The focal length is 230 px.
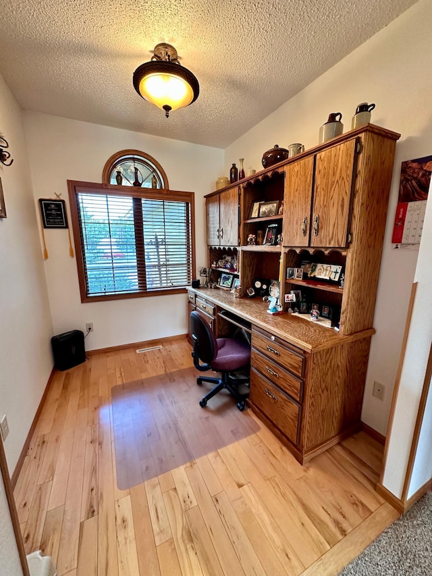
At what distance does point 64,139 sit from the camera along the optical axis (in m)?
2.58

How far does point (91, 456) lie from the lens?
1613 mm

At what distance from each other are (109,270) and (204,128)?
2.13 meters

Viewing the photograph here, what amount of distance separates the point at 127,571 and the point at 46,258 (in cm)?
278

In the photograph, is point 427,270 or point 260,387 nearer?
point 427,270

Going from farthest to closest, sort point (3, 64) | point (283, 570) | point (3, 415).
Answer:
1. point (3, 64)
2. point (3, 415)
3. point (283, 570)

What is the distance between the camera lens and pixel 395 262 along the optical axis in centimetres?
154

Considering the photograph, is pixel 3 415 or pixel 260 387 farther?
pixel 260 387

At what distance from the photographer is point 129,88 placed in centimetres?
204

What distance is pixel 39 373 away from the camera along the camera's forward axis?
6.96 ft

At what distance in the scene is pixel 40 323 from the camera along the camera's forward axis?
7.60 feet

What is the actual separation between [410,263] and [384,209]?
39cm

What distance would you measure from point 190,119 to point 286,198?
157cm

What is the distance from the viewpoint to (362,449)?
1.66 m

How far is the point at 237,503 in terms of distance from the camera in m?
1.32

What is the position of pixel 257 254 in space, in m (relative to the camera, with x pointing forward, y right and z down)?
(2.73, 0.49, -0.39)

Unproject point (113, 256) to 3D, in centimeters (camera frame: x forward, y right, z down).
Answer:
(300, -134, -42)

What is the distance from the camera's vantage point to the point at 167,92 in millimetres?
1594

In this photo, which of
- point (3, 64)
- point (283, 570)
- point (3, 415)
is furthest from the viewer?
point (3, 64)

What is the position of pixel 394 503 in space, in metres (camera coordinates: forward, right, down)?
(1.29, 1.00, 1.21)

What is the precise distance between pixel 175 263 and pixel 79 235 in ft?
4.12

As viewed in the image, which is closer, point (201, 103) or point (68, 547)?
point (68, 547)

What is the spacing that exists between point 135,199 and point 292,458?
316 centimetres
